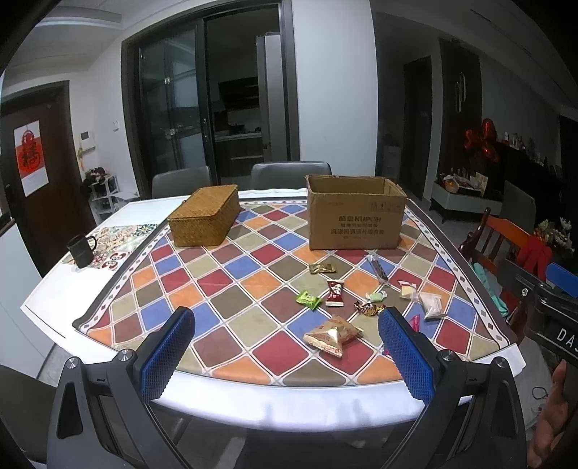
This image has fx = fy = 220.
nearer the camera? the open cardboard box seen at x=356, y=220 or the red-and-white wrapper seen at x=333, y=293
red-and-white wrapper
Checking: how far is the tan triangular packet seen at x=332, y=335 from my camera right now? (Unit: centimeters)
30.4
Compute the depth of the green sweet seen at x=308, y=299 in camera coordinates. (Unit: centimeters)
40.0
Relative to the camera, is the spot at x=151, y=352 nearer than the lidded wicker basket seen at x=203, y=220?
Yes
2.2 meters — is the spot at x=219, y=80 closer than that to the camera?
No
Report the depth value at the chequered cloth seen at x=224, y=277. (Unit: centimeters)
48.0
